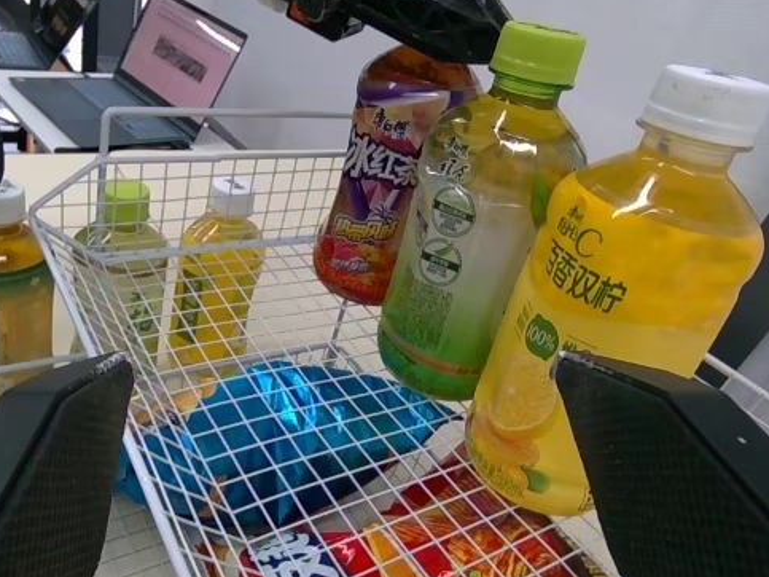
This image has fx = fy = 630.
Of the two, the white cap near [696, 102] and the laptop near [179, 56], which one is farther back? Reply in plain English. For the white cap near [696, 102] versus the laptop near [179, 56], the deeper object is the laptop.
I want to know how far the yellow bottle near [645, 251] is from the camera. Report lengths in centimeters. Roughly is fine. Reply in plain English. From the lens, the yellow bottle near [645, 251] is about 17 centimeters away.
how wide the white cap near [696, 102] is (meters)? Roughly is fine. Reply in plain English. The breadth of the white cap near [696, 102] is about 0.02 meters.
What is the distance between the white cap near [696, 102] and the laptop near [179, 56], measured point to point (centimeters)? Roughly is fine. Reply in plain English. The distance of the white cap near [696, 102] from the laptop near [179, 56] is about 113 centimeters.
